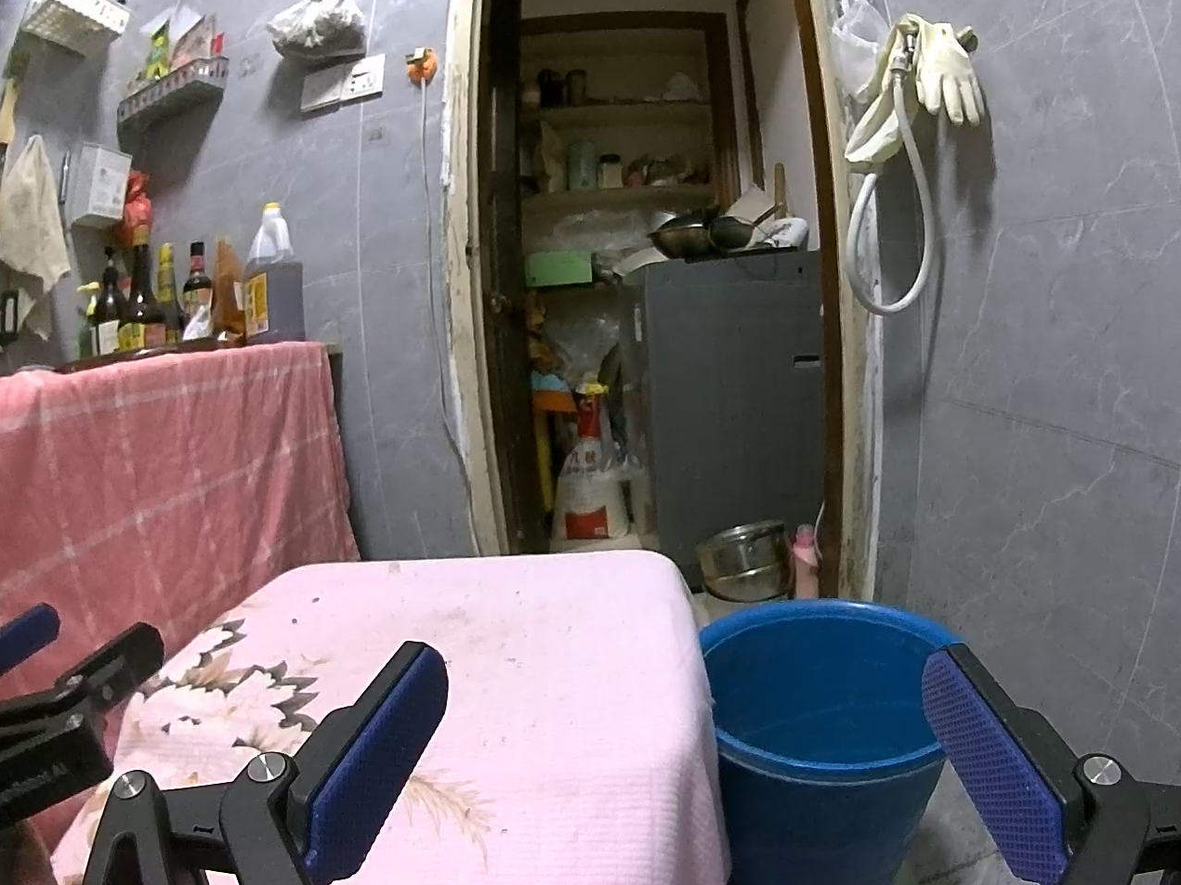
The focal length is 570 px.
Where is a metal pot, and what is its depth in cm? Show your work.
Location: (747, 563)
Endpoints: (702, 575), (790, 553)
Apparent size = sqrt((790 - 702)^2 + (575 - 553)^2) = 91 px
Physical size ≈ 20.2 cm
Distance = focal length * physical size / apparent size = 570 * 20.2 / 91 = 126.5 cm
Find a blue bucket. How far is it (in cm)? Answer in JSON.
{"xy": [860, 743], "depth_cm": 57.2}
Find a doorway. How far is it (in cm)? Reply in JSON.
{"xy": [644, 18], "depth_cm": 180.0}
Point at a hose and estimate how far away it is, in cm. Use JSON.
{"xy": [917, 168], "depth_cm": 78.3}
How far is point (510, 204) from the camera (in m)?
1.615
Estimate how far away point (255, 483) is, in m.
0.561
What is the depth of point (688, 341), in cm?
132.9
